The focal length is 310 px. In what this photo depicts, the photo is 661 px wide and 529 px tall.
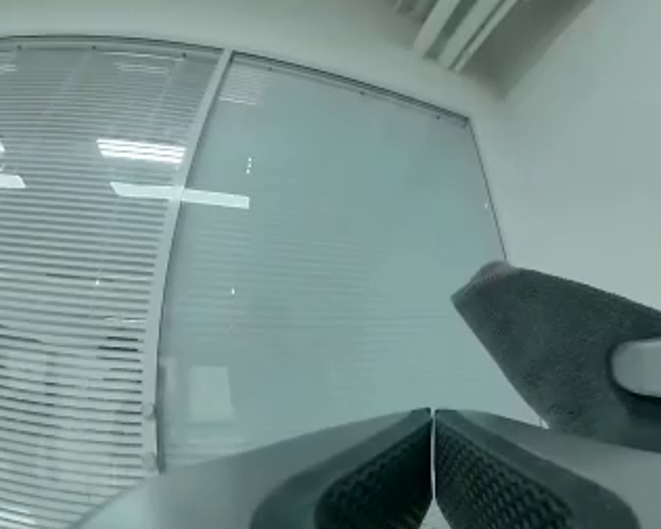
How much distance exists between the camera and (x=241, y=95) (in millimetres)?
1076

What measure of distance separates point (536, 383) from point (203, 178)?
96.9 centimetres

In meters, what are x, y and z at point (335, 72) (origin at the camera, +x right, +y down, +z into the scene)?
(-0.016, -0.789, 1.211)

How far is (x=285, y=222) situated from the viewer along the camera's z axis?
933 mm

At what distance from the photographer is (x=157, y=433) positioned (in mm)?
656

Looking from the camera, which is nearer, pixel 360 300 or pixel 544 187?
pixel 360 300

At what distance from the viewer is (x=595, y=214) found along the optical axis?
906 mm

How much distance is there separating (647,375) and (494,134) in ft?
5.42

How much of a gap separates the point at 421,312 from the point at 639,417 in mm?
840

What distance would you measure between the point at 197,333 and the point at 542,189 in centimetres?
140.7

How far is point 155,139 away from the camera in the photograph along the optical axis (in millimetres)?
936

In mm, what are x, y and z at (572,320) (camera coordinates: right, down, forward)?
(121, 30, 128)

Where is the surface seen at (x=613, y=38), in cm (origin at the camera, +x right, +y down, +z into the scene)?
(114.6, -103.8, 82.4)

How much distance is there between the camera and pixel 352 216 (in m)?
1.00

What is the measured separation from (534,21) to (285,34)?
4.611 ft

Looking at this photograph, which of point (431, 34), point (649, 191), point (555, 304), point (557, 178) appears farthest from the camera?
point (431, 34)

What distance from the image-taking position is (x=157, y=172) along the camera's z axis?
89.6 cm

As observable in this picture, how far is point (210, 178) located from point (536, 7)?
200.4cm

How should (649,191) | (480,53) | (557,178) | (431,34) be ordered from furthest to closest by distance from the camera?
(480,53) → (431,34) → (557,178) → (649,191)

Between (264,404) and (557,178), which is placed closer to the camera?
(264,404)

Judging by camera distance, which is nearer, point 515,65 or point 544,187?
point 544,187

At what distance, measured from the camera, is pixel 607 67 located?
2.837ft

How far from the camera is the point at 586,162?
0.96m
